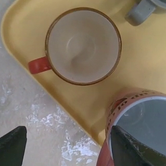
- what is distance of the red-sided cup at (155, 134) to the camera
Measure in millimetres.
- 195 millimetres
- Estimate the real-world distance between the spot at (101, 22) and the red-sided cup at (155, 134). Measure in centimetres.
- 11.7 centimetres
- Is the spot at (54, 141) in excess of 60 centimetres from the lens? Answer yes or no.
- No
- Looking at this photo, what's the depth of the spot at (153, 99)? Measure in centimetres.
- 15.1 centimetres
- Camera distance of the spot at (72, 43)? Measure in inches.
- 9.0 inches
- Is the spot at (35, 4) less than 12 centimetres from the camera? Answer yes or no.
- No
